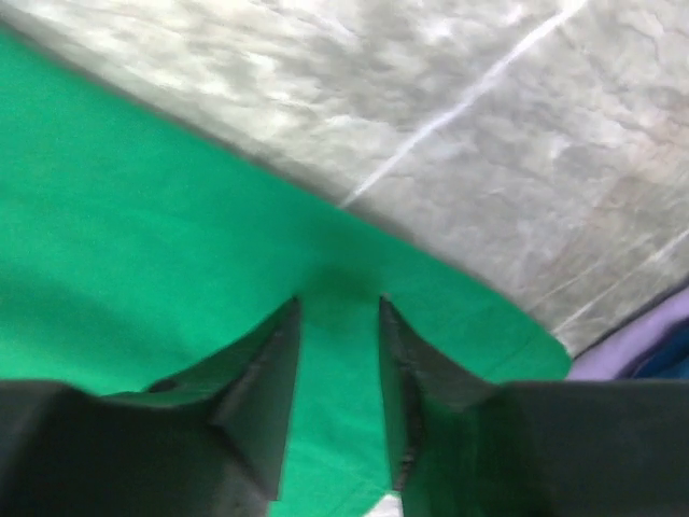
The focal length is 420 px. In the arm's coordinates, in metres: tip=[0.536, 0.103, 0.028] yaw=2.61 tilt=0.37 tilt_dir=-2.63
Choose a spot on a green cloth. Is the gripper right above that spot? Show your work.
Green cloth: pixel (152, 245)
Where the gripper would land: (334, 295)
Error right in the picture: about -0.057 m
Error up in the picture: about 0.028 m
Picture right, in the arm's axes = (cos(yaw), sin(yaw)) = (cos(2.61), sin(2.61)) = (-0.862, 0.507)
Picture up, in the arm's axes = (-sin(yaw), cos(yaw)) = (-0.507, -0.862)
Move = error right * picture right + error up * picture up = -0.057 * (-0.862, 0.507) + 0.028 * (-0.507, -0.862) = (0.035, -0.053) m
Goal = tip + move = (0.536, 0.103) + (0.035, -0.053) = (0.571, 0.050) m
Distance to move = sqrt(0.035^2 + (-0.053)^2) = 0.064 m
Lined up (within 0.02 m)? 0.064 >= 0.02, so no
